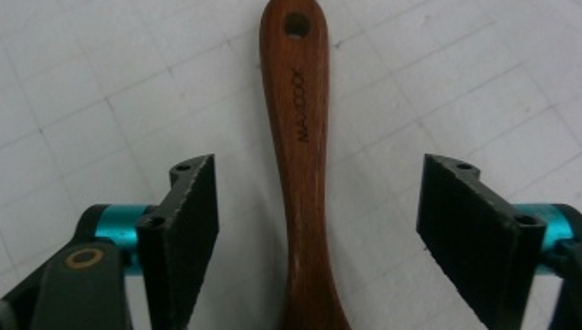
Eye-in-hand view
Prompt: I'd like to know which is nearer the camera: the point at (x=45, y=109) or the point at (x=558, y=220).
(a) the point at (x=558, y=220)
(b) the point at (x=45, y=109)
Response: (a)

Prompt: I need the actual distance from the point at (x=45, y=109) to the point at (x=104, y=180), not the on-screen one.
(a) 2.0cm
(b) 1.2cm
(c) 0.7cm
(d) 3.4cm
Response: (d)

Prompt: Which is nearer in depth, the point at (x=546, y=71) or the point at (x=85, y=187)?
(a) the point at (x=546, y=71)
(b) the point at (x=85, y=187)
Response: (b)

